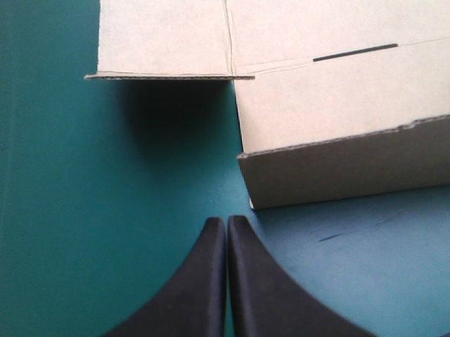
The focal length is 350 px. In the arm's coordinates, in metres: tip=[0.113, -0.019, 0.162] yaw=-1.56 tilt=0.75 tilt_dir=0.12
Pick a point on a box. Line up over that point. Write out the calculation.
Box: pixel (344, 102)
Spot straight below the gripper: (243, 262)
Offset right in the picture ≈ 0.074 m
Offset up in the picture ≈ 0.102 m
Picture right, in the arm's axes = (cos(yaw), sin(yaw)) = (cos(-1.56), sin(-1.56)) = (0.011, -1.000)
Picture up, in the arm's axes = (-sin(yaw), cos(yaw)) = (1.000, 0.011)
Move = offset right · picture right + offset up · picture up = 0.074 · (0.011, -1.000) + 0.102 · (1.000, 0.011) = (0.103, -0.073) m
Target = tip + move = (0.113, -0.019) + (0.103, -0.073) = (0.216, -0.092) m
Distance to move = √(0.103² + (-0.073)²) = 0.126 m
Lined up before the move (within 0.02 m)? 0.126 ≥ 0.02, so no
